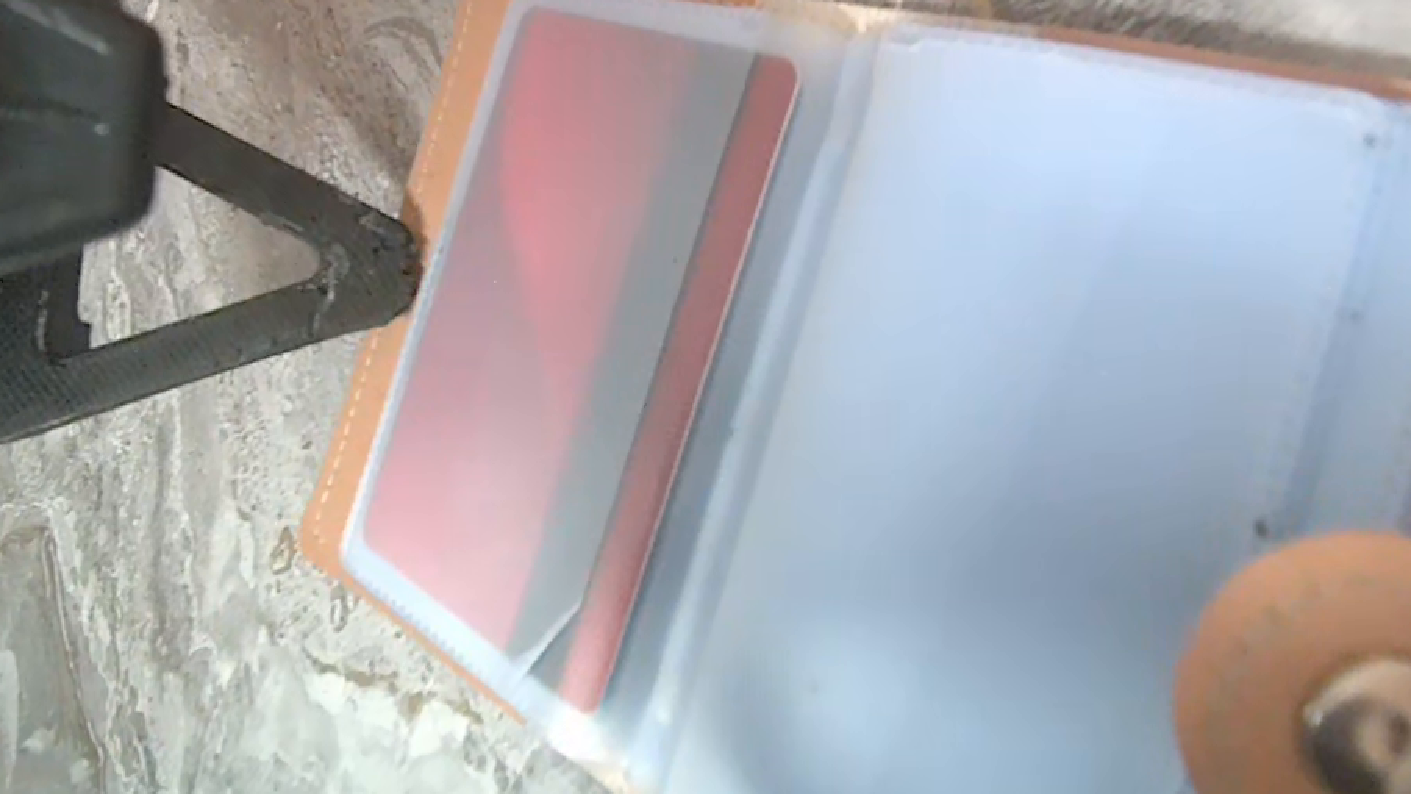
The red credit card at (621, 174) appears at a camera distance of 15 cm.
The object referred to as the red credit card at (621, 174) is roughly 8 cm long.
